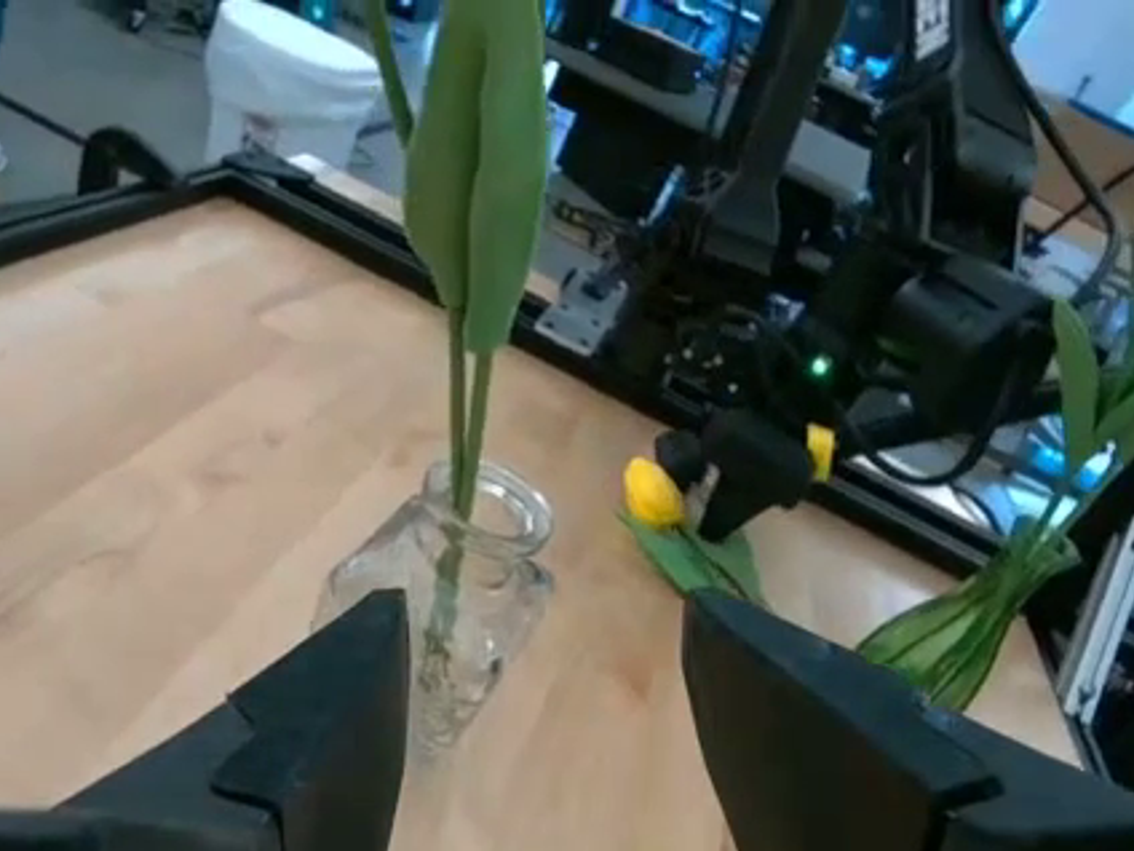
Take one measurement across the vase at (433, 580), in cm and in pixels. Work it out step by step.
Physical size ≈ 6.4 cm
Opposite edges: (377, 527), (511, 654)
Size in the image = √((511 − 377)² + (654 − 527)²) = 185 px
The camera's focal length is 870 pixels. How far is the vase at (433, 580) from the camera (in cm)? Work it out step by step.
Depth = focal length × physical size / size in the image = 870 × 6.4 / 185 = 30.1 cm
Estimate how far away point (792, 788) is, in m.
0.078
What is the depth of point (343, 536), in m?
0.450
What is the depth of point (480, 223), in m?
0.198
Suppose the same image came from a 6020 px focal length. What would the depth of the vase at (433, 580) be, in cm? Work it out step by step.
Depth = focal length × physical size / size in the image = 6020 × 6.4 / 185 = 208.3 cm
